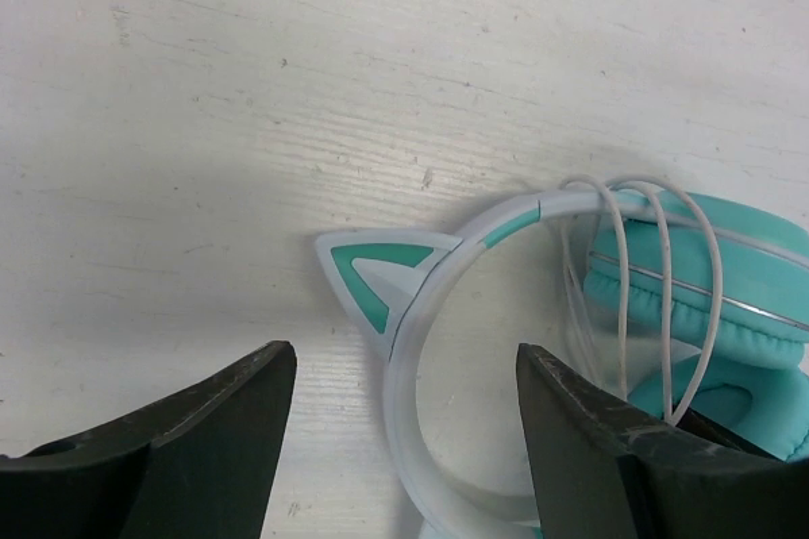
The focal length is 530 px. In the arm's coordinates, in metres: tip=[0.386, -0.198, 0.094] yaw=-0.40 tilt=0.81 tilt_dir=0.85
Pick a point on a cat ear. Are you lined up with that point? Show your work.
Cat ear: at (376, 268)
Where the gripper would land if lowered straight down: (364, 324)
Offset right in the picture: about 0.004 m
Offset up in the picture: about 0.021 m
Picture right, in the arm's axes = (cos(yaw), sin(yaw)) = (cos(-0.40), sin(-0.40)) = (0.921, -0.389)
Picture up, in the arm's axes = (-sin(yaw), cos(yaw)) = (0.389, 0.921)
Move = offset right * picture right + offset up * picture up = 0.004 * (0.921, -0.389) + 0.021 * (0.389, 0.921) = (0.012, 0.018) m
Goal = tip + move = (0.386, -0.198) + (0.012, 0.018) = (0.398, -0.180) m
Distance to move = sqrt(0.012^2 + 0.018^2) = 0.022 m
Lined up (within 0.02 m)? 0.022 >= 0.02, so no
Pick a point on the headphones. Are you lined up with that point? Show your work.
Headphones: at (716, 272)
Where the gripper would land if lowered straight down: (364, 324)
Offset right in the picture: about 0.109 m
Offset up in the picture: about 0.021 m
Picture right, in the arm's axes = (cos(yaw), sin(yaw)) = (cos(-0.40), sin(-0.40)) = (0.921, -0.389)
Picture up, in the arm's axes = (-sin(yaw), cos(yaw)) = (0.389, 0.921)
Move = offset right * picture right + offset up * picture up = 0.109 * (0.921, -0.389) + 0.021 * (0.389, 0.921) = (0.109, -0.023) m
Goal = tip + move = (0.386, -0.198) + (0.109, -0.023) = (0.495, -0.221) m
Distance to move = sqrt(0.109^2 + (-0.023)^2) = 0.111 m
Lined up (within 0.02 m)? 0.111 >= 0.02, so no
